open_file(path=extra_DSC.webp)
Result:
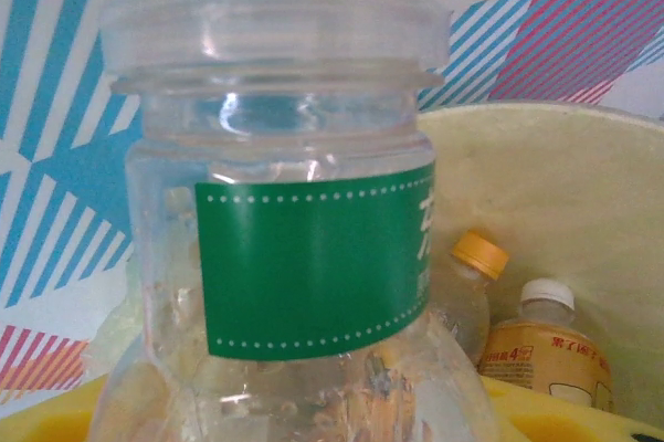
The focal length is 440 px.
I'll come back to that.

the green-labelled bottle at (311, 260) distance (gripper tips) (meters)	0.039
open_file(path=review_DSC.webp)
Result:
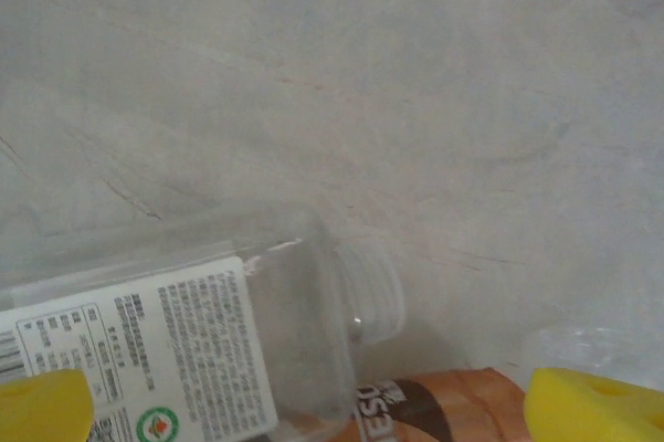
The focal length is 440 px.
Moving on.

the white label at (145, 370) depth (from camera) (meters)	0.131
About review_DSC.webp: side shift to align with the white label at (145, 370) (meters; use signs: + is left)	+0.049
